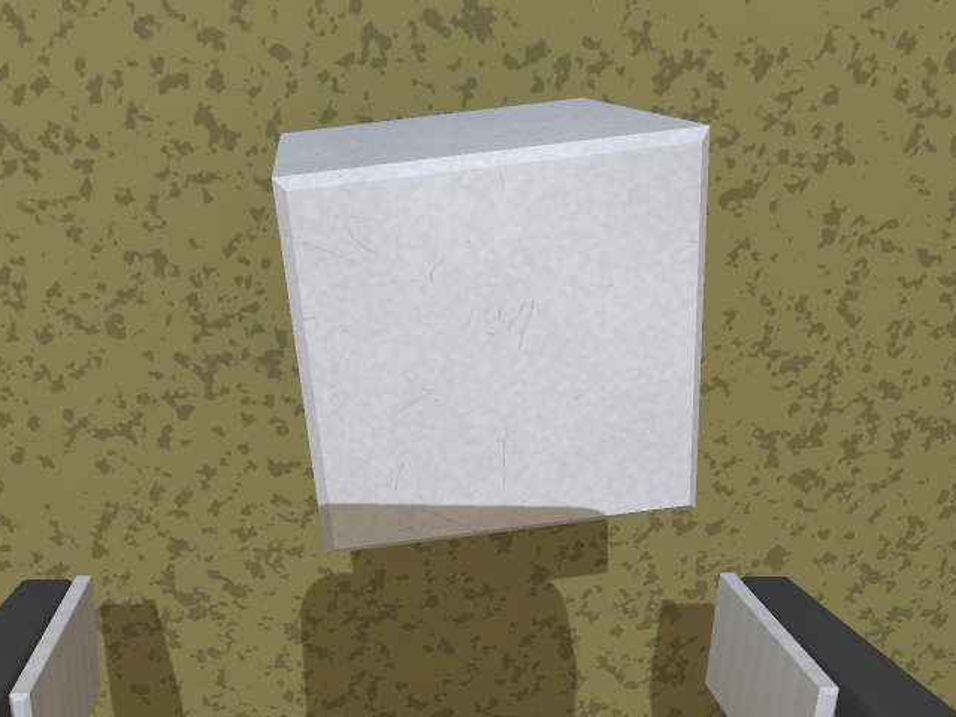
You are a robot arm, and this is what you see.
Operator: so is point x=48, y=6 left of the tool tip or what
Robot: Yes
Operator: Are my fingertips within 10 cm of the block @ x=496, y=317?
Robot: Yes
